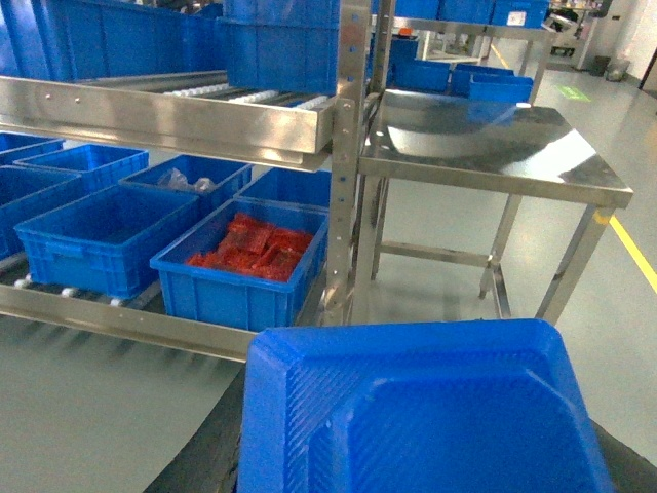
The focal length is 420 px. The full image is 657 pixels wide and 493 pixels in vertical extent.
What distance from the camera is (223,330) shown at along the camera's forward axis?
3.334 ft

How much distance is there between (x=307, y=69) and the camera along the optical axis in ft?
3.544

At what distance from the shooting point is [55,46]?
752mm

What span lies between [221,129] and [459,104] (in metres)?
0.868

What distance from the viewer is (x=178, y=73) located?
109.5 centimetres

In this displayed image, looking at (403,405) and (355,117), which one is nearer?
(403,405)

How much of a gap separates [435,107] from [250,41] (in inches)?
22.20

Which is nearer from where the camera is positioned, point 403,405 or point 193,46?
point 403,405

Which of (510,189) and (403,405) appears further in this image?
(510,189)

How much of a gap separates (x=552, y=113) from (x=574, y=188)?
0.560 metres

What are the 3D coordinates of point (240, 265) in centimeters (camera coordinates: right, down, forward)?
(-26.5, 2.4, 115.6)

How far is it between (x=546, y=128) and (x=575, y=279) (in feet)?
1.457

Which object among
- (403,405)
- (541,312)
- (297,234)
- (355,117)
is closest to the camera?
(403,405)

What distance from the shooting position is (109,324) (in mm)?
1079

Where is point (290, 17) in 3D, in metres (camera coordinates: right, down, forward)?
(-0.116, -0.601, 1.036)

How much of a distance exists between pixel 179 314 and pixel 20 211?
671 millimetres

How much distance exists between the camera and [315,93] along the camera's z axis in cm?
110.8

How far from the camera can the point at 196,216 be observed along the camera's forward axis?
137.6cm

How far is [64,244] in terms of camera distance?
1.049 meters

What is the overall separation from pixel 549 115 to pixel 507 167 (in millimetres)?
517

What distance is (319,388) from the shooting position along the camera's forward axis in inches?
3.01

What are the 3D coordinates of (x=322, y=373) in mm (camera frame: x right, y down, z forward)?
(-3, 22, 79)

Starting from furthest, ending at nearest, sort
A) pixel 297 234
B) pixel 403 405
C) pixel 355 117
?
pixel 297 234, pixel 355 117, pixel 403 405
